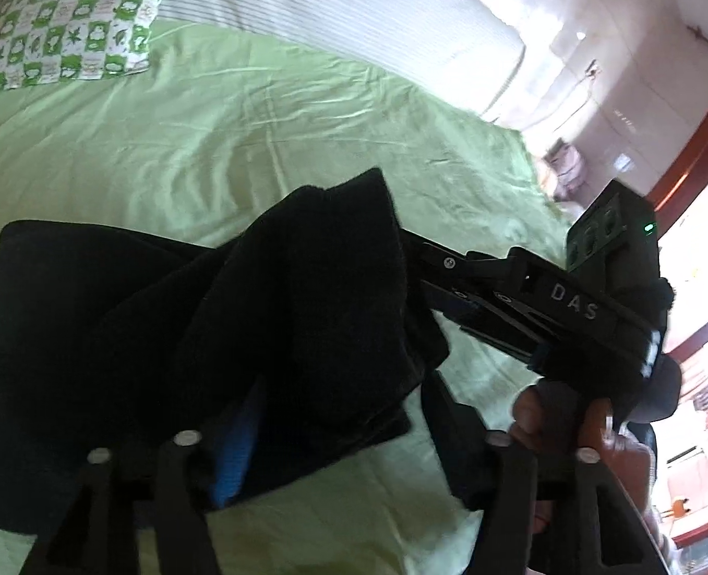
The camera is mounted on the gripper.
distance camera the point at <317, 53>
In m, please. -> The point at <317, 53> sits about 0.451 m away.
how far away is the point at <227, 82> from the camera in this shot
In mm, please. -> 364 mm from the camera.
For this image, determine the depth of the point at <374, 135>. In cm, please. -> Roughly 40.9 cm from the viewpoint.
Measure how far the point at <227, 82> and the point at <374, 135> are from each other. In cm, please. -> Around 22.7 cm, point to point.
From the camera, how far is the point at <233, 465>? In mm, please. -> About 74 mm from the camera.
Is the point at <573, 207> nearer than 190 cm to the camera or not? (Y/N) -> Y
